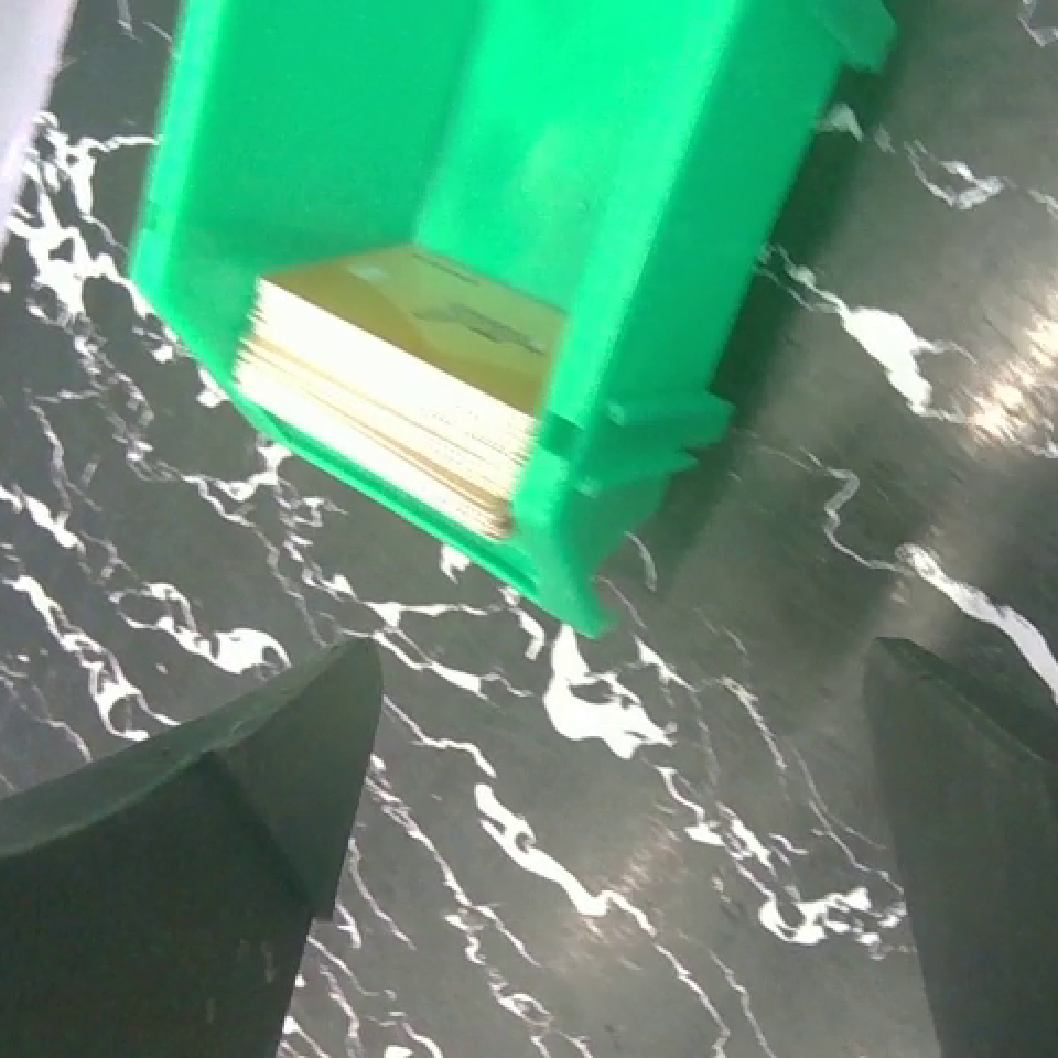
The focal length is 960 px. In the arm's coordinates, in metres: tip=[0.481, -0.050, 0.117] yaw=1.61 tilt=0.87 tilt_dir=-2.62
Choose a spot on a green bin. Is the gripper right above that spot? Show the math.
Green bin: pixel (622, 199)
Going straight down, the gripper lands at: (792, 562)
Gap right in the picture ≈ -0.004 m
Gap up in the picture ≈ 0.072 m
Picture right, in the arm's axes = (cos(yaw), sin(yaw)) = (cos(1.61), sin(1.61)) = (-0.039, 0.999)
Picture up, in the arm's axes = (-sin(yaw), cos(yaw)) = (-0.999, -0.039)
Move = gap right * picture right + gap up * picture up = -0.004 * (-0.039, 0.999) + 0.072 * (-0.999, -0.039) = (-0.072, -0.007) m
Target = tip + move = (0.481, -0.050) + (-0.072, -0.007) = (0.409, -0.057) m
Length of the move = sqrt((-0.072)^2 + (-0.007)^2) = 0.072 m
Lined up (within 0.02 m)? 0.072 >= 0.02, so no
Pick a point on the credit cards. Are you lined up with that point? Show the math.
Credit cards: pixel (402, 364)
Going straight down, the gripper lands at: (792, 562)
Gap right in the picture ≈ -0.072 m
Gap up in the picture ≈ 0.048 m
Picture right, in the arm's axes = (cos(yaw), sin(yaw)) = (cos(1.61), sin(1.61)) = (-0.039, 0.999)
Picture up, in the arm's axes = (-sin(yaw), cos(yaw)) = (-0.999, -0.039)
Move = gap right * picture right + gap up * picture up = -0.072 * (-0.039, 0.999) + 0.048 * (-0.999, -0.039) = (-0.045, -0.074) m
Target = tip + move = (0.481, -0.050) + (-0.045, -0.074) = (0.436, -0.124) m
Length of the move = sqrt((-0.045)^2 + (-0.074)^2) = 0.087 m
Lined up (within 0.02 m)? 0.087 >= 0.02, so no
